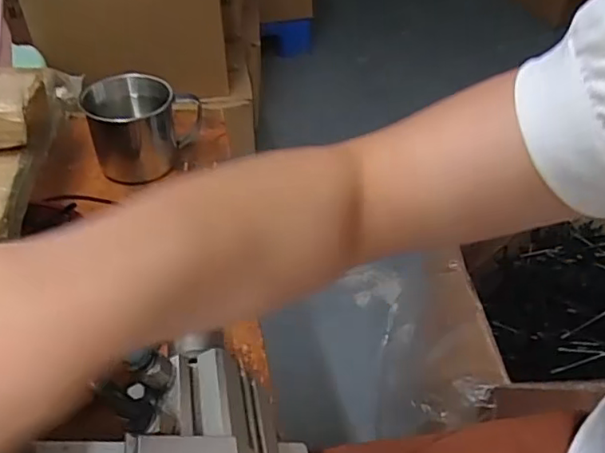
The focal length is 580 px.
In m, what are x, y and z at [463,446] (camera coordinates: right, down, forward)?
(0.126, 0.173, 0.451)

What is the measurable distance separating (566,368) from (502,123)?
0.611 m

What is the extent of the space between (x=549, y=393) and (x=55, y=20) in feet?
3.980

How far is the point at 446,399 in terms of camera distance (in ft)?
2.425

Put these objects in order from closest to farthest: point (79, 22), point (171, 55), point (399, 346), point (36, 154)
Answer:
point (36, 154) < point (399, 346) < point (79, 22) < point (171, 55)

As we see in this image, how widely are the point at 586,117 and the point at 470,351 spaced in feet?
1.911

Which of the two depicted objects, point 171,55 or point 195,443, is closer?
point 195,443

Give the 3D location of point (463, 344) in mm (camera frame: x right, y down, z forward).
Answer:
(217, 159, 776)

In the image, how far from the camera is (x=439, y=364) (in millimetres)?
754

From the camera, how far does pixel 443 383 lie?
73.0 cm

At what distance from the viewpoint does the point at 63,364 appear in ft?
0.438

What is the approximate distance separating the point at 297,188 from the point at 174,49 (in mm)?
1265

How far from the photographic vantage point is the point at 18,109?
267 mm

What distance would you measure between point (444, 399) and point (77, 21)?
1088mm

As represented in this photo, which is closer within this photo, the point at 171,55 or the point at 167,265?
the point at 167,265

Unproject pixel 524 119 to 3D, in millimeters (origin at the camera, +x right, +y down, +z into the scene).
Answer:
(90, -44, 233)

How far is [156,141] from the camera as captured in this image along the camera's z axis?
50.0cm

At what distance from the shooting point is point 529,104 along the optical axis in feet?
0.768

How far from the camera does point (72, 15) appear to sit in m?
1.254

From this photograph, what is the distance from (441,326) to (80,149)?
547 millimetres

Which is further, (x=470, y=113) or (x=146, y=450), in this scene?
(x=470, y=113)

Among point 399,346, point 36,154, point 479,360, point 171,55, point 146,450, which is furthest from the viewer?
point 171,55

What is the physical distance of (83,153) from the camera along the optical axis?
0.523 meters
